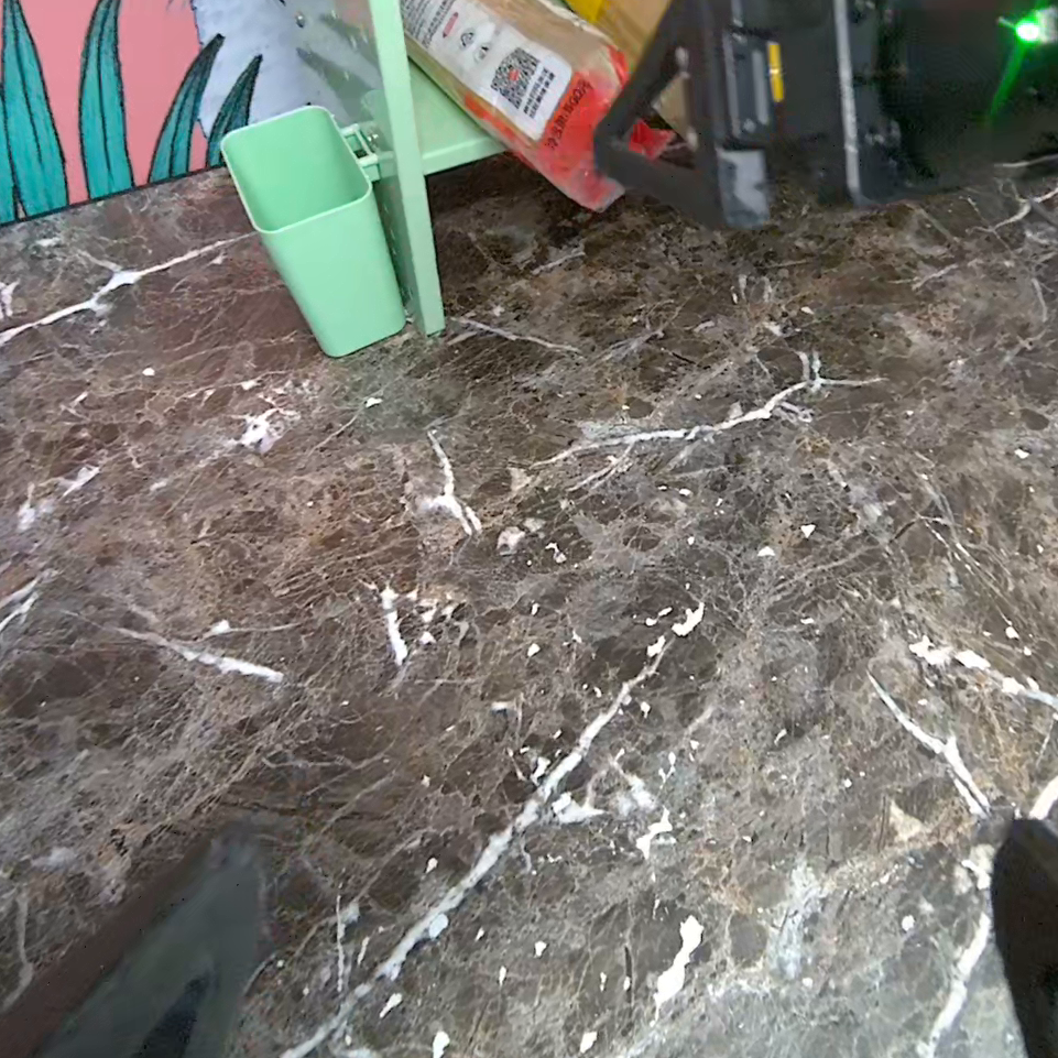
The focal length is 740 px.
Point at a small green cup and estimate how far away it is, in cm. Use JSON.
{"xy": [301, 181], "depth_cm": 43.5}
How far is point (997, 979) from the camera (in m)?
0.30
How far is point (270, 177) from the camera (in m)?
0.43
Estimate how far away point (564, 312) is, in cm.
49.3
